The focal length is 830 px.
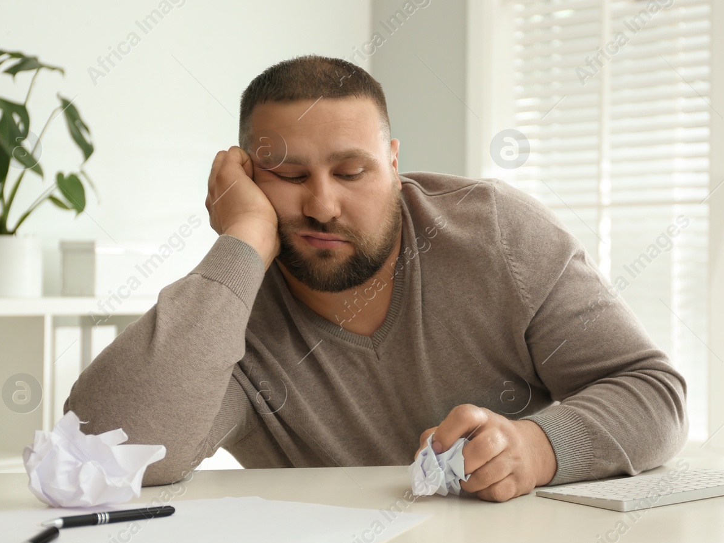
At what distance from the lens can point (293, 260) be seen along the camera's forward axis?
1275mm

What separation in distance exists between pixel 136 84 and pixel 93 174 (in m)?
0.33

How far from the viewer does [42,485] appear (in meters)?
0.83

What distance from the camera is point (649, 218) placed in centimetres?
276

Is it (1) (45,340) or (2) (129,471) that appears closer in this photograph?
(2) (129,471)

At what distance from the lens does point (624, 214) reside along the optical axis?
112 inches

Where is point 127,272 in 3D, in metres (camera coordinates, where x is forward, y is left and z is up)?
(2.30, 0.64, 0.00)

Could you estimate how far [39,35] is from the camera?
244 cm

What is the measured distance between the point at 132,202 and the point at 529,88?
58.9 inches

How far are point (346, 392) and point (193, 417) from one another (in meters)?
0.31

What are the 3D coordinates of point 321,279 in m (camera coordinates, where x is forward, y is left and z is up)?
(1.27, 0.06, -0.01)

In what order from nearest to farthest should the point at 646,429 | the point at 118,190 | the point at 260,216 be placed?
the point at 646,429 < the point at 260,216 < the point at 118,190

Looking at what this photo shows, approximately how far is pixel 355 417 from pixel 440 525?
1.70 ft

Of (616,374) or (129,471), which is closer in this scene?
(129,471)

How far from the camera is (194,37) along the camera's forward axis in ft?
9.36

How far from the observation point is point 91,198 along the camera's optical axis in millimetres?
2561

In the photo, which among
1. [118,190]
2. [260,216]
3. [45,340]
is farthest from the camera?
[118,190]

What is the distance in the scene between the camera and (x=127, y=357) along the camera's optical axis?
1.03 m

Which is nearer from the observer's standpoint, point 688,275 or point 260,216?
point 260,216

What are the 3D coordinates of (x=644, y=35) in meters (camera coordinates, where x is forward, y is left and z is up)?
(2.77, -0.95, 0.80)

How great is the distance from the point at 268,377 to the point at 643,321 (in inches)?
72.9

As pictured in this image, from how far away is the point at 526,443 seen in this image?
3.04 ft

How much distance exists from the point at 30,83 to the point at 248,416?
149 cm
